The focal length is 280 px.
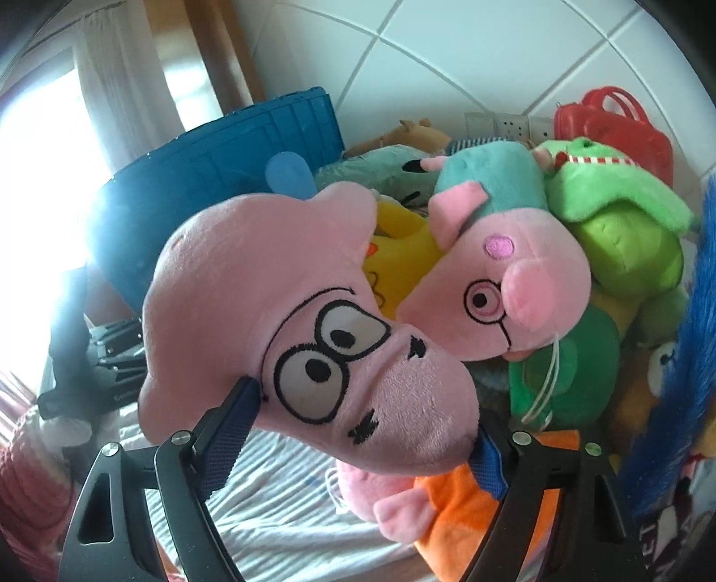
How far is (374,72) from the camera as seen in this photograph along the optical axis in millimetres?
560

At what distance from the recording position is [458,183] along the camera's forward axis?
169 millimetres

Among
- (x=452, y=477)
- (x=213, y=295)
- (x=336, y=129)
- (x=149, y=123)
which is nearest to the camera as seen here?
(x=213, y=295)

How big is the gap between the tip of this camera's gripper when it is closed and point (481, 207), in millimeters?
129

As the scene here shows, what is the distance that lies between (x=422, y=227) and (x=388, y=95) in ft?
2.015

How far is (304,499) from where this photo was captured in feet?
0.697

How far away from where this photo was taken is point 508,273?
0.115m

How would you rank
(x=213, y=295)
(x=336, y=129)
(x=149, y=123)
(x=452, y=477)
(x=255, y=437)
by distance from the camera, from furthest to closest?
(x=149, y=123) → (x=336, y=129) → (x=255, y=437) → (x=452, y=477) → (x=213, y=295)

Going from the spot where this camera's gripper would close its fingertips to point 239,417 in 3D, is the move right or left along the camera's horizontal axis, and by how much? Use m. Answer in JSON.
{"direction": "left", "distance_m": 0.043}

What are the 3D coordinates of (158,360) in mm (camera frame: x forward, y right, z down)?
(117, -101, 28)

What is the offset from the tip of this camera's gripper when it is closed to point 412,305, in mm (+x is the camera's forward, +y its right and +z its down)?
(29, 34, -37)

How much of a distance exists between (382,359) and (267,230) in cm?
7.8

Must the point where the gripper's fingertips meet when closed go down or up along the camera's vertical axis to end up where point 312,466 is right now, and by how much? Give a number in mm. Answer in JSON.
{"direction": "down", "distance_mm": 121}

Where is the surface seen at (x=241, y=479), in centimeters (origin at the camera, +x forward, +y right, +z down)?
(23.8, -11.9, 18.6)

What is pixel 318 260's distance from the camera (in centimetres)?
12.7

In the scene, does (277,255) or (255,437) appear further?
(255,437)

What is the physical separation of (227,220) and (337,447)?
114mm

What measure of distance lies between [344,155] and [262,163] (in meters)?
0.263

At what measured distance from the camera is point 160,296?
11.6 centimetres

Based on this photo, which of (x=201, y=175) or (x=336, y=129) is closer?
(x=201, y=175)

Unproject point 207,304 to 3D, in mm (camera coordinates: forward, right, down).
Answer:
(114, -66, -1)

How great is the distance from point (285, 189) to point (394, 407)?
288mm

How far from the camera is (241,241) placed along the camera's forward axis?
11.7 centimetres

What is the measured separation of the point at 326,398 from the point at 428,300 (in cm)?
8.3

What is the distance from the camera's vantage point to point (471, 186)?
0.515 ft

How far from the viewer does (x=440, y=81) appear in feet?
1.646
